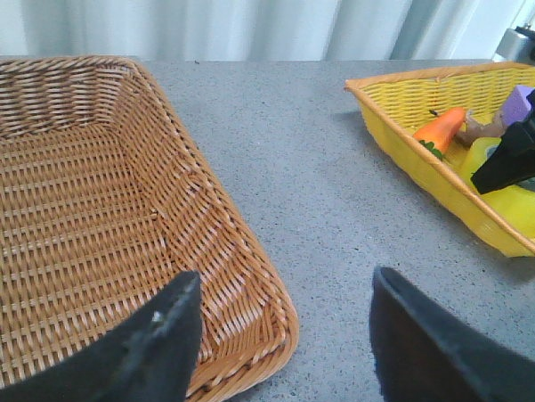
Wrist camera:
Q: Say whether the arm needs to shift left or right to align with the brown wicker basket seen at <89, 214>. Return JSON.
A: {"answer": "left"}
Q: Quick one: is the yellow basket seen at <417, 169> leftward of the tool tip? Return JSON.
A: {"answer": false}
Q: For alignment with the tape seen at <526, 203>, would you move the gripper left or right? Return JSON.
A: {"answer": "right"}
Q: What's the approach-axis offset to the yellow basket seen at <417, 169> from the fingertips (inches)? Roughly is fine. Return JSON.
A: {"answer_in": 13}
